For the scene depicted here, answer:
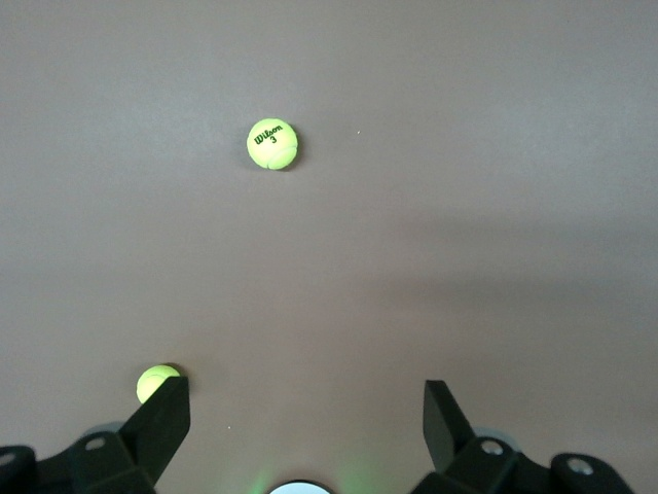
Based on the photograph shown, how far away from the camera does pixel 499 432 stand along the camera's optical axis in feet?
2.191

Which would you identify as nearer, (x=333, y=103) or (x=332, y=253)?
(x=333, y=103)

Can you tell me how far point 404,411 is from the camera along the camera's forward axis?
663 millimetres

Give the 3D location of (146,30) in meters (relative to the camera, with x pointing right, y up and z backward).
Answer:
(-0.261, 0.310, -0.554)

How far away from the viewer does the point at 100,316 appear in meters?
0.638

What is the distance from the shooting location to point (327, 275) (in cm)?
62.0

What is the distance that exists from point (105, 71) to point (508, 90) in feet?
1.894

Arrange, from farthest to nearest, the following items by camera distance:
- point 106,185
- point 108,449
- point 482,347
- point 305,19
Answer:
point 482,347
point 106,185
point 305,19
point 108,449

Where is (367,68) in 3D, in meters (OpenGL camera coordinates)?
(0.050, 0.258, -0.561)

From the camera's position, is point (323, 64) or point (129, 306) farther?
point (129, 306)

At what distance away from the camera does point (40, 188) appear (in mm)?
599

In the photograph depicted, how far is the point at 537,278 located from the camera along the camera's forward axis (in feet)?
2.024

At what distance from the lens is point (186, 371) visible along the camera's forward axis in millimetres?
655

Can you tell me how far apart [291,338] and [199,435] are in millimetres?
242

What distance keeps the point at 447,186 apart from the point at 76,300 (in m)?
0.608

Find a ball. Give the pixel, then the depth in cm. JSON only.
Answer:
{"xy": [272, 142], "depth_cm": 52.7}

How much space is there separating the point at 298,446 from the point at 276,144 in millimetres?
499

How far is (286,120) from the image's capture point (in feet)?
1.890
